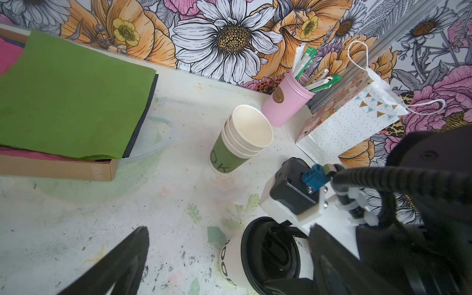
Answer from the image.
Q: Quick sanity check: is the takeout coffee at x=231, y=265 closer than 12 in to the end effector tips? Return a boolean.
A: true
